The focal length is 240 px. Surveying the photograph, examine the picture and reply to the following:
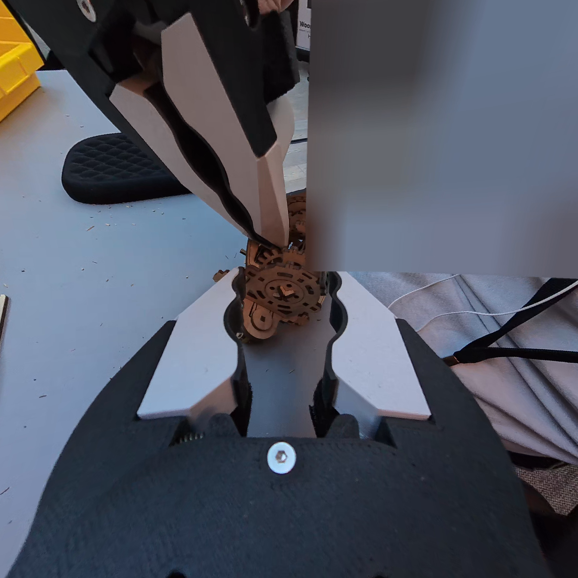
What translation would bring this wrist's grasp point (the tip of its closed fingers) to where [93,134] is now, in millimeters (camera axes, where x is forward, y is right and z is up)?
(184, -271, 200)

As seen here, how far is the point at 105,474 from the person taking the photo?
51 millimetres

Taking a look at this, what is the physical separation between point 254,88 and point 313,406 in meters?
0.164

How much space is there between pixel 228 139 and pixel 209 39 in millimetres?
27

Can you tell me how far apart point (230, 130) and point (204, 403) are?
0.092 m

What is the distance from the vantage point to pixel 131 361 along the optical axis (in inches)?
3.00

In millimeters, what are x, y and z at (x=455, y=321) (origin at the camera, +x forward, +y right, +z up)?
(212, 146, -28)

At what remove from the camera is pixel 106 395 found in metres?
0.066

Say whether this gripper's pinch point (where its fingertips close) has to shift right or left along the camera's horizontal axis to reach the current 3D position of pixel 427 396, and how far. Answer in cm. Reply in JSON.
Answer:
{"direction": "right", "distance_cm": 3.8}

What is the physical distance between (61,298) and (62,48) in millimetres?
169

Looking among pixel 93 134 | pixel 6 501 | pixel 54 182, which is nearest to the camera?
pixel 6 501

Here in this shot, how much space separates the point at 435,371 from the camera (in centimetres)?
7.2

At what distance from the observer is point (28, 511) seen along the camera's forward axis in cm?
12.1

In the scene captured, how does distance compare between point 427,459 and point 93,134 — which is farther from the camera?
point 93,134

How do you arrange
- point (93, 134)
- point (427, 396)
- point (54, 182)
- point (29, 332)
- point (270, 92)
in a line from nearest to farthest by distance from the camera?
point (427, 396)
point (270, 92)
point (29, 332)
point (54, 182)
point (93, 134)

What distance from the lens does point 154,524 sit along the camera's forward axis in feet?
0.137

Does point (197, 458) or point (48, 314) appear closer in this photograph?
point (197, 458)

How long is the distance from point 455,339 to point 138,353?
0.236 m

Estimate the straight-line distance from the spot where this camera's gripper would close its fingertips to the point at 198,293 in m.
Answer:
0.091

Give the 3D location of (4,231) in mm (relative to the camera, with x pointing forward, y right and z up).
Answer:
(225, -263, 53)

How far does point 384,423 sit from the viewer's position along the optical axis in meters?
0.060

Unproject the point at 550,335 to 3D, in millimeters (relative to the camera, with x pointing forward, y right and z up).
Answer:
(164, 177, -32)

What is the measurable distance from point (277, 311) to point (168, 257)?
0.125 meters

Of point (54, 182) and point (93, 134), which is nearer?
point (54, 182)

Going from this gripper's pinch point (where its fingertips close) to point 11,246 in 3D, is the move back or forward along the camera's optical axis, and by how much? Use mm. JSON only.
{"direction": "forward", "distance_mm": 63}

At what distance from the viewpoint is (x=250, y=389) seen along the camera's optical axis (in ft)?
0.529

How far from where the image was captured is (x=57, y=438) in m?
0.139
